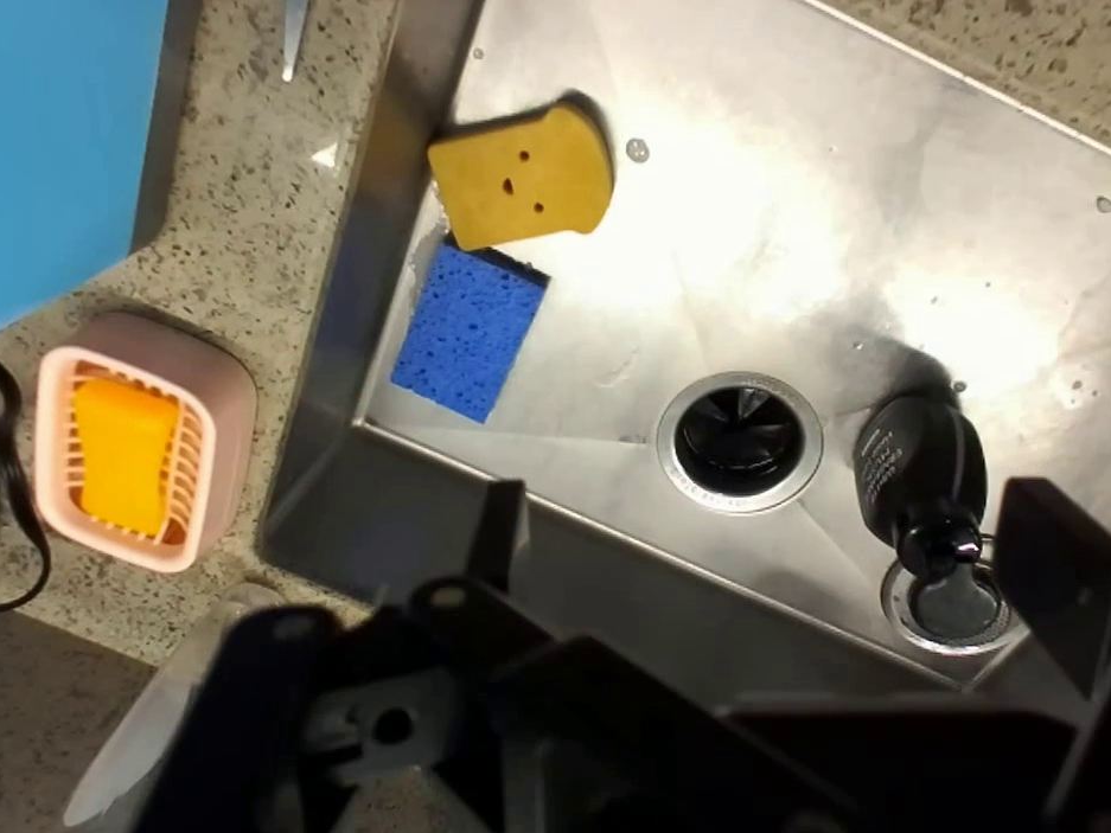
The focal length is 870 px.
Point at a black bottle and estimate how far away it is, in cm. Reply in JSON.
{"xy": [919, 463], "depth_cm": 50.4}
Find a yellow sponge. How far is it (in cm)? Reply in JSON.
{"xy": [524, 173], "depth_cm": 52.3}
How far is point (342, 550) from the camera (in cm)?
54.3
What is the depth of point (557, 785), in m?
0.098
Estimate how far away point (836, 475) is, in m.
0.614
